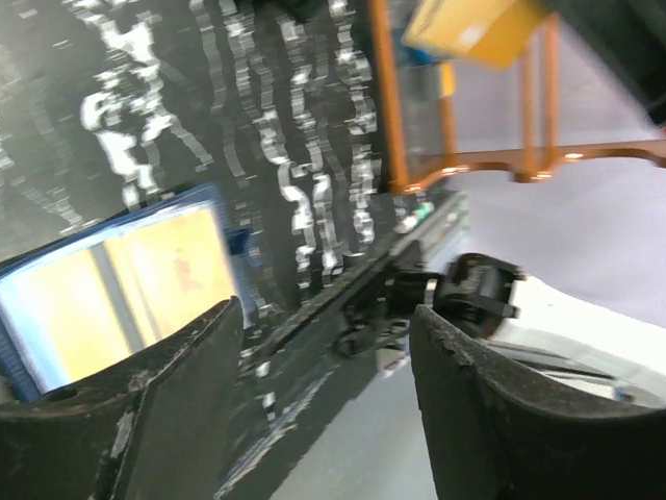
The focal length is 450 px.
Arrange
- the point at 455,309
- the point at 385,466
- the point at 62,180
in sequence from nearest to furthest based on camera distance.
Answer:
the point at 62,180 → the point at 455,309 → the point at 385,466

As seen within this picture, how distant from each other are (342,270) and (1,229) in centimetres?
31.6

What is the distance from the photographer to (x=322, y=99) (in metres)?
0.43

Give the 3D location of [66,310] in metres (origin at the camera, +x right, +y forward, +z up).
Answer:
(-0.141, 0.235, -0.032)

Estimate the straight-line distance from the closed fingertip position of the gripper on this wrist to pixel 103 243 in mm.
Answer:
164

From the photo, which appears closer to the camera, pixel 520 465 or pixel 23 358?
pixel 520 465

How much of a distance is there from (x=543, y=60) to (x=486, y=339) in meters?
0.36

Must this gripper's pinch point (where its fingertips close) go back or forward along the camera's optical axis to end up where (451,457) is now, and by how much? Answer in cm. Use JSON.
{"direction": "back", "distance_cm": 5.1}

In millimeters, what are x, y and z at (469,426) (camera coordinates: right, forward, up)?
(26, 86, -34)

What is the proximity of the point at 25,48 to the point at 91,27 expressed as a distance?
0.04 meters

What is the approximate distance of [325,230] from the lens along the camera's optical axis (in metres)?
0.45

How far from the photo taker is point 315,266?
1.441 feet

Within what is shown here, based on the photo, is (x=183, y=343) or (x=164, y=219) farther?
(x=164, y=219)

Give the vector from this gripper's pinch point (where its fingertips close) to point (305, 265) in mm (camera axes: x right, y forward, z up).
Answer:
(-22, 277, 5)

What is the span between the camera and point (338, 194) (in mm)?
466

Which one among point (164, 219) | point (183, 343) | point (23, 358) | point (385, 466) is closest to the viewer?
point (183, 343)

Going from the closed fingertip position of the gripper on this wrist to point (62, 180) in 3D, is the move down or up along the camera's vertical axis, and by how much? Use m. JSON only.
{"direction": "up", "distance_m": 0.057}

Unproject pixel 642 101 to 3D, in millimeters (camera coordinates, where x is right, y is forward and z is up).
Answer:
(140, 203, 67)

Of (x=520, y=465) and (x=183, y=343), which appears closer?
(x=520, y=465)

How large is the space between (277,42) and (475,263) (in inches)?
11.83

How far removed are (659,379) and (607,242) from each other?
1.012 ft

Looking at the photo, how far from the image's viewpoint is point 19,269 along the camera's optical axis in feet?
0.71

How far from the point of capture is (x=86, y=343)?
0.25 metres

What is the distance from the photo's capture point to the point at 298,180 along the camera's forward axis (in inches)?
16.20

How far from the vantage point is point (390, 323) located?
0.56 meters

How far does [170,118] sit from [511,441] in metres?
0.29

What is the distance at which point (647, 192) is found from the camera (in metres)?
0.62
